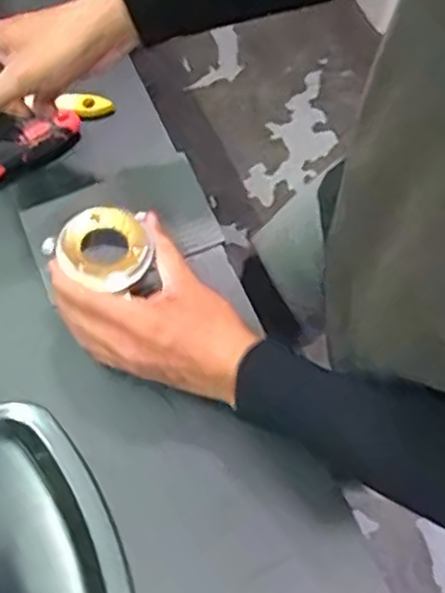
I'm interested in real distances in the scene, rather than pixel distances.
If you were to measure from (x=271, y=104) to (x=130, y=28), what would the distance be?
1.367 m

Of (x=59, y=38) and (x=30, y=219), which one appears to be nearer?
(x=59, y=38)

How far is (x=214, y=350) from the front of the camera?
1.575 feet

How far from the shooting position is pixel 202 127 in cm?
181.1

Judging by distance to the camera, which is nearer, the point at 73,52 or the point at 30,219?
the point at 73,52

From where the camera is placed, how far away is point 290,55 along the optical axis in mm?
1807

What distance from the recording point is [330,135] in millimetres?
1752

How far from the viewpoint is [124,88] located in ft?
2.038

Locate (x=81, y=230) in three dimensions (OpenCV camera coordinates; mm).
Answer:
(-111, -52, 500)

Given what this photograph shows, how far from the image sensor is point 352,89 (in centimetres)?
180.4

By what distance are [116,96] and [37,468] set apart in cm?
35.5

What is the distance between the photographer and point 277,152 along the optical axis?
1740 millimetres

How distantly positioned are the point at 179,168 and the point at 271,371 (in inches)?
9.60

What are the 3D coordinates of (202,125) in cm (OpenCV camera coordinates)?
(-6.0, -47.5, 181.2)

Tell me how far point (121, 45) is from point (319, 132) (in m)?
1.359

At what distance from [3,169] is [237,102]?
1265mm

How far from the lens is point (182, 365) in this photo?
475 mm

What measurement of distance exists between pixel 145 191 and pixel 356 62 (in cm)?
139.4

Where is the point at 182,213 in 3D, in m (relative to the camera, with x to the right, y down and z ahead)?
(-0.040, -0.081, 0.635)

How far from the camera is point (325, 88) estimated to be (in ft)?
5.935
